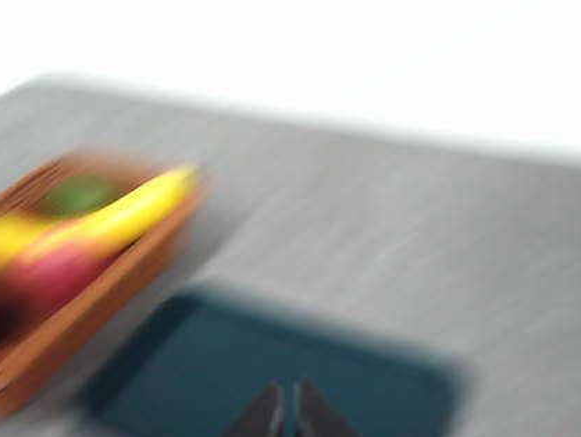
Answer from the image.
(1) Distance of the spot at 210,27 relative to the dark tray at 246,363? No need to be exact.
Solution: 0.51 m
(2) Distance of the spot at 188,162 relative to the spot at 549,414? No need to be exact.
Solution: 0.50 m
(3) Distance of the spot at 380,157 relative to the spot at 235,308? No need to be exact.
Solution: 0.29 m
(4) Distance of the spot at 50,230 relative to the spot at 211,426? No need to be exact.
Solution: 0.23 m
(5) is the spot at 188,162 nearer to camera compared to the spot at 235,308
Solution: No
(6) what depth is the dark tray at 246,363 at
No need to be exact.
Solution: 0.49 m
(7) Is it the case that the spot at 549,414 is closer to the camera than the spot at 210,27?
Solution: Yes
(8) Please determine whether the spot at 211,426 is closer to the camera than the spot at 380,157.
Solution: Yes
